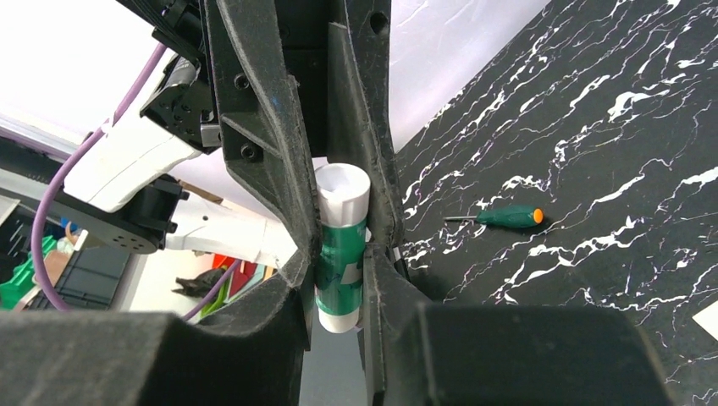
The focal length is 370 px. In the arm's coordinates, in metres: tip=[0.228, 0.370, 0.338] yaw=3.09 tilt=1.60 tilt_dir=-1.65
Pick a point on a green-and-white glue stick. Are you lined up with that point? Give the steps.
Green-and-white glue stick: pixel (342, 179)
Spot straight below the gripper: (340, 250)
Gap right in the image ≈ 0.031 m
Gap up in the image ≈ 0.000 m
Image right, in the arm's axes = (cos(yaw), sin(yaw)) = (cos(3.09), sin(3.09)) = (-0.999, 0.052)
Image up, in the arm's axes = (-sin(yaw), cos(yaw)) = (-0.052, -0.999)
Move = gap right × image right + gap up × image up = 0.031 × (-0.999, 0.052) + 0.000 × (-0.052, -0.999) = (-0.031, 0.002) m
Target = tip + move = (0.228, 0.370) + (-0.031, 0.002) = (0.197, 0.372) m
Distance to move = √((-0.031)² + 0.002²) = 0.031 m
Lined up (within 0.02 m)? 0.031 ≥ 0.02, so no
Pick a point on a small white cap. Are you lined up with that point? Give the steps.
Small white cap: pixel (337, 325)
Spot straight below the gripper: (340, 250)
Gap right in the image ≈ -0.019 m
Gap up in the image ≈ -0.021 m
Image right, in the arm's axes = (cos(yaw), sin(yaw)) = (cos(3.09), sin(3.09)) = (-0.999, 0.052)
Image up, in the arm's axes = (-sin(yaw), cos(yaw)) = (-0.052, -0.999)
Move = gap right × image right + gap up × image up = -0.019 × (-0.999, 0.052) + (-0.021) × (-0.052, -0.999) = (0.020, 0.020) m
Target = tip + move = (0.228, 0.370) + (0.020, 0.020) = (0.248, 0.390) m
Distance to move = √(0.020² + 0.020²) = 0.028 m
Lined up (within 0.02 m)? 0.028 ≥ 0.02, so no
